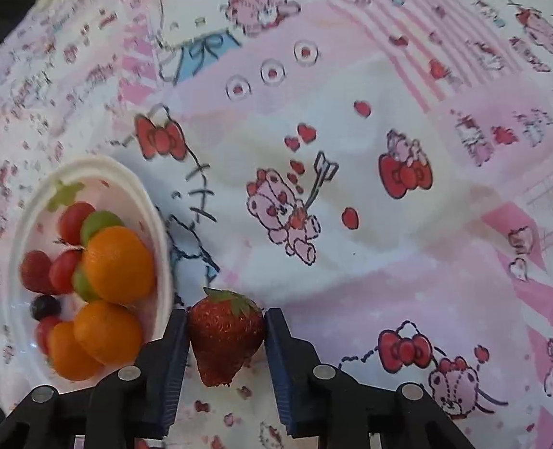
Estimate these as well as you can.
the surface at (439, 200) → the pink cartoon-cat bedsheet seen at (383, 221) length: 1 inch
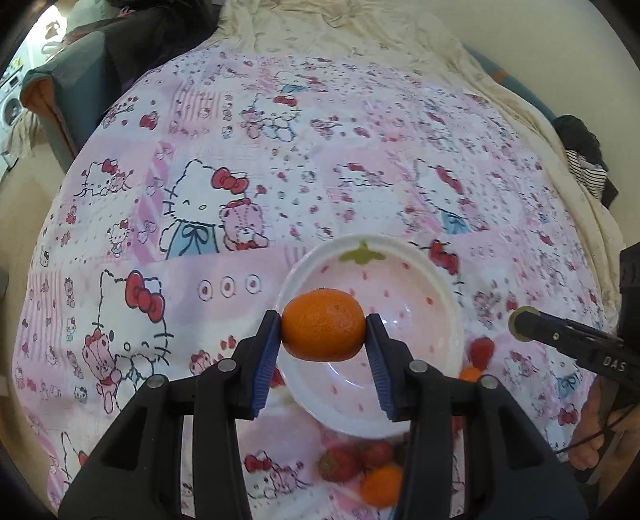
the orange tangerine seen at (322, 325) → the white strawberry-print bowl seen at (415, 293) length: 7 inches
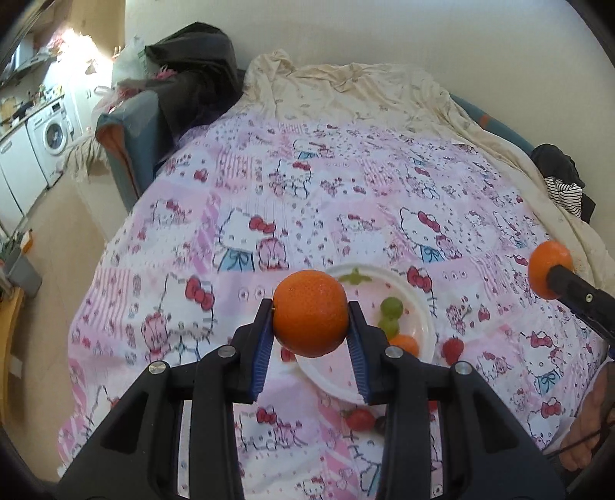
the pink cartoon-cat quilt seen at (327, 215) → the cream sheet seen at (346, 92) length: 41 inches
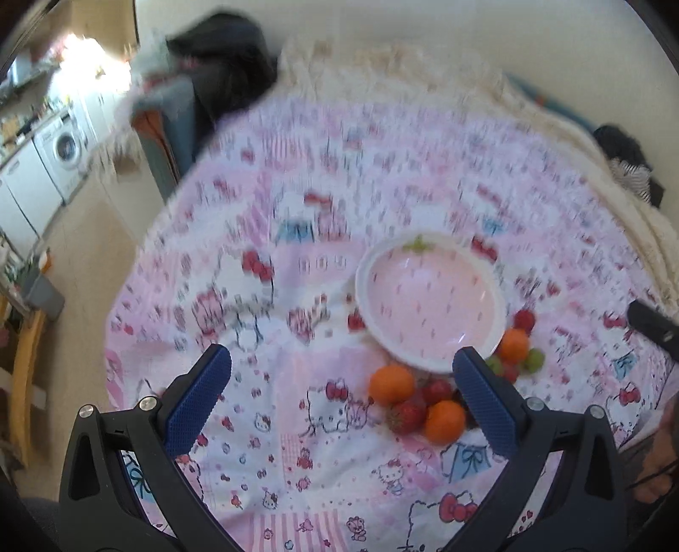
the surface at (312, 452) → the surface at (170, 315) length: 8 inches
